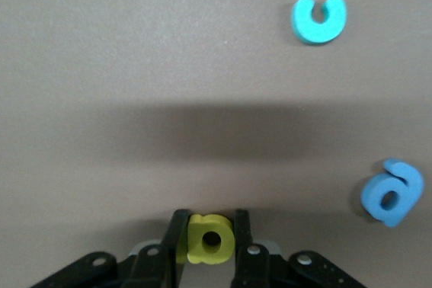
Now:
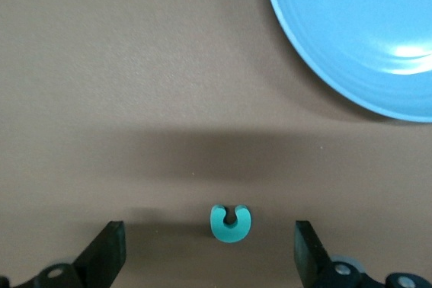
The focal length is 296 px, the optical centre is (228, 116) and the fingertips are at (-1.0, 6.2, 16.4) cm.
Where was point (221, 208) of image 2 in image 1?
out of view
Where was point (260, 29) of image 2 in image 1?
out of view
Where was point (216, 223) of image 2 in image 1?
[302, 17]
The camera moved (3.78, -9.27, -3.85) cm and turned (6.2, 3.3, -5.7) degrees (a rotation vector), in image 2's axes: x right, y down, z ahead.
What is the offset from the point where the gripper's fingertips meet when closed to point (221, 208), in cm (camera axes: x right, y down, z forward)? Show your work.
Match in image 1: out of view, so can't triangulate
Estimated depth ≈ 18.0 cm
Right of the camera = (x − centre x) × depth / focal length = (221 − 228) × 18.0 / 296 = -0.4 cm
Down from the camera = (y − centre y) × depth / focal length = (208 − 116) × 18.0 / 296 = 5.6 cm
Offset = (right, down, depth) − fingertips = (-0.4, 5.6, 18.0) − (-1.0, 6.2, 16.4) = (0.6, -0.6, 1.6) cm
Between the fingers? no
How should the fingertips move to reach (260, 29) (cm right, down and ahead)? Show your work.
Match in image 1: out of view, so can't triangulate
Estimated depth ≈ 18.6 cm
Right of the camera = (x − centre x) × depth / focal length = (260 − 228) × 18.6 / 296 = 2.0 cm
Down from the camera = (y − centre y) × depth / focal length = (29 − 116) × 18.6 / 296 = -5.5 cm
Offset = (right, down, depth) − fingertips = (2.0, -5.5, 18.6) − (-1.0, 6.2, 16.4) = (3.0, -11.7, 2.2) cm
Between the fingers? no
